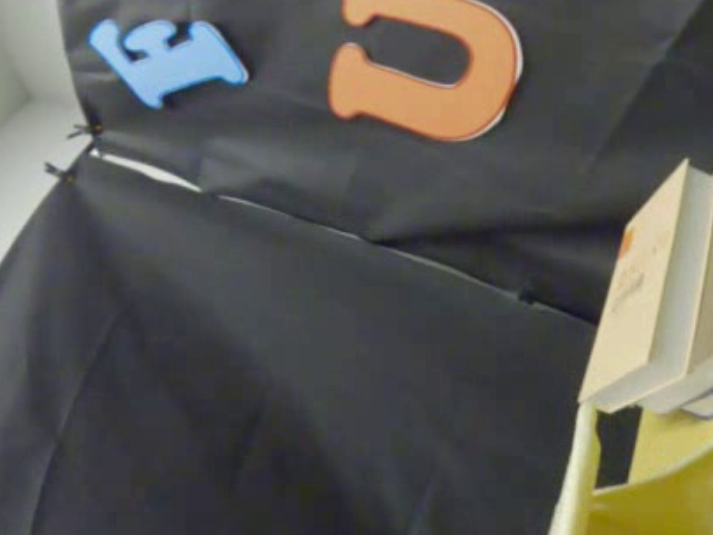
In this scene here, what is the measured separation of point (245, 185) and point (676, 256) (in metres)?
1.038

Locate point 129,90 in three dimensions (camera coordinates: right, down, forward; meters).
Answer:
(-0.589, -0.519, 1.242)

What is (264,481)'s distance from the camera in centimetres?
102.4

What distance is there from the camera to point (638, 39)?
60.8 cm

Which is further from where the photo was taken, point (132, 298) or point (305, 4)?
point (132, 298)

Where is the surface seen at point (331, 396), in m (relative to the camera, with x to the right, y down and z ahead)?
(-0.053, 0.280, 1.076)

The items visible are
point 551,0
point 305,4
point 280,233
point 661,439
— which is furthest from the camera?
point 280,233

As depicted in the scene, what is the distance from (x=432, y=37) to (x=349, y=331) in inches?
25.41

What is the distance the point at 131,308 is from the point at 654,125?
3.733 ft

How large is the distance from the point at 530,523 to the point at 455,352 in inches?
15.60

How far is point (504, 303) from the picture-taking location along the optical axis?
42.34 inches

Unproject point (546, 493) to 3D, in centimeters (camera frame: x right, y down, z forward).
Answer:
(33.3, 46.8, 90.9)

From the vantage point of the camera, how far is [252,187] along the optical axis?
4.262 ft

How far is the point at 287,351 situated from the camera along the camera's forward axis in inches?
44.66

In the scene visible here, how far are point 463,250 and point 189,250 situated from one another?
0.631 meters

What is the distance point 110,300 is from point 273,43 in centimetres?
75.7

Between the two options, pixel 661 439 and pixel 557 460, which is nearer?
pixel 661 439

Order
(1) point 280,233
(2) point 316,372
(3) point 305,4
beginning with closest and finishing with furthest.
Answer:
(3) point 305,4 < (2) point 316,372 < (1) point 280,233

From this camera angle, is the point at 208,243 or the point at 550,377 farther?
the point at 208,243

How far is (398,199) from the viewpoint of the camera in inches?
43.04

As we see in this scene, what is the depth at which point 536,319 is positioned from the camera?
1046mm

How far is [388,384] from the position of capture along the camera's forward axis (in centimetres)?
106.0

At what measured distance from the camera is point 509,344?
1.037 m
